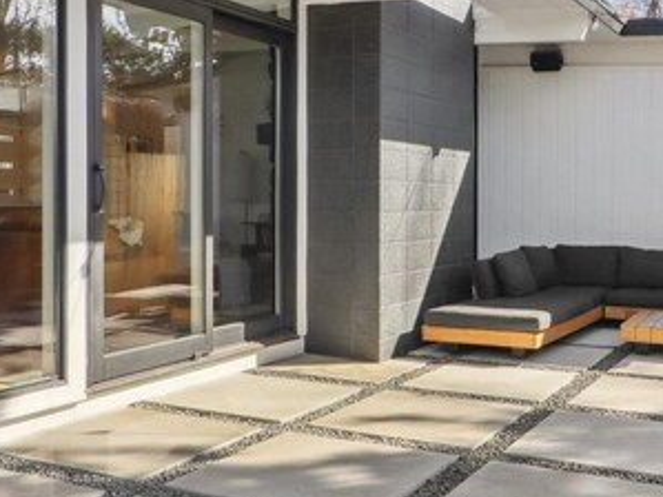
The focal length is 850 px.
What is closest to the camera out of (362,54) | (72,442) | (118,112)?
(72,442)

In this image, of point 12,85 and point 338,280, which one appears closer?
point 12,85

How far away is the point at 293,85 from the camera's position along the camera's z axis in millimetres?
5812

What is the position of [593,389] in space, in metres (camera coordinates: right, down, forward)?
(1.50, 0.81, 4.75)

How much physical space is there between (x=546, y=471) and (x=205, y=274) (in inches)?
101

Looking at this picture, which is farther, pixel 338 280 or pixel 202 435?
pixel 338 280

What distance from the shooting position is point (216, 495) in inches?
123

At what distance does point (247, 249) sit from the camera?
556cm

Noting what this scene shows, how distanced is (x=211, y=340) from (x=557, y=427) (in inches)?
86.5

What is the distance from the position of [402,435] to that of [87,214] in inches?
73.1

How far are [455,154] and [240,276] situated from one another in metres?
2.47

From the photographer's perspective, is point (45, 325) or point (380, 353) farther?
point (380, 353)

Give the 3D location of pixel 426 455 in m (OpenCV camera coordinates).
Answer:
(0.40, 0.87, 3.57)

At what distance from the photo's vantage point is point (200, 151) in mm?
5102

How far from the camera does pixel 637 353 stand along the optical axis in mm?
5833

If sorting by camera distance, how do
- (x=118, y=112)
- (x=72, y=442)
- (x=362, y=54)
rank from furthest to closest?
1. (x=362, y=54)
2. (x=118, y=112)
3. (x=72, y=442)

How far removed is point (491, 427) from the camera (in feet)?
13.2

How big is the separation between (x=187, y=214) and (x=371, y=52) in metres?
1.69

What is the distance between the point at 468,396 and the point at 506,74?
4215 millimetres

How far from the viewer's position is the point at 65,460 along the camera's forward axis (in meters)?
3.62

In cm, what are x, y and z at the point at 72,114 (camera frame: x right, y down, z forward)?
(-122, -64, 419)

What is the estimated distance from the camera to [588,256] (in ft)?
24.4

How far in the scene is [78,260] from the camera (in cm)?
424
